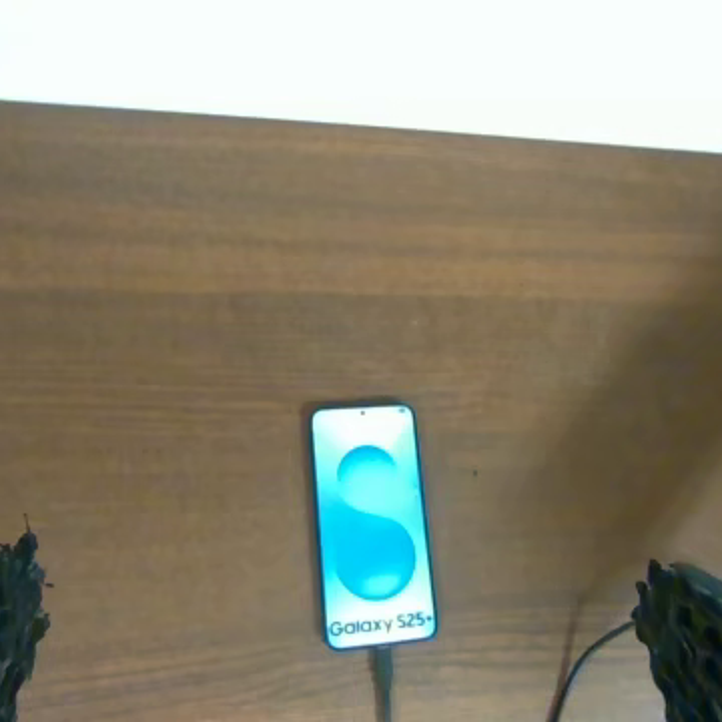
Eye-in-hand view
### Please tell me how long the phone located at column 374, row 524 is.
Around 6.2 inches

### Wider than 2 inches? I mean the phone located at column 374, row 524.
Yes

